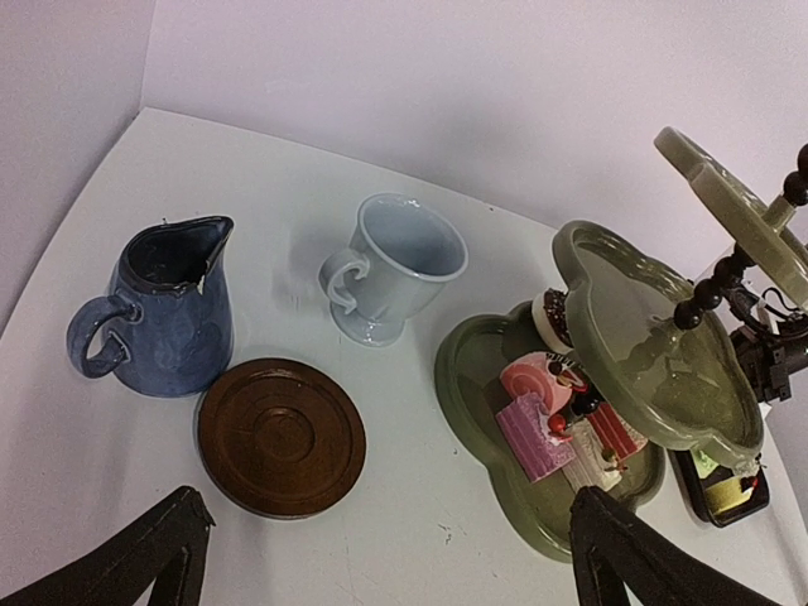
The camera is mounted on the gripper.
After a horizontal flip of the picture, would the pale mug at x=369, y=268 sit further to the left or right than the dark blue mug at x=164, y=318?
left

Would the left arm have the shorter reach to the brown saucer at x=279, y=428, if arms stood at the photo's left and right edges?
yes

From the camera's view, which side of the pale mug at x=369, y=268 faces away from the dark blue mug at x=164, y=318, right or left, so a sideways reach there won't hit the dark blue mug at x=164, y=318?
right

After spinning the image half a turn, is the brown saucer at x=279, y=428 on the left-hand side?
no

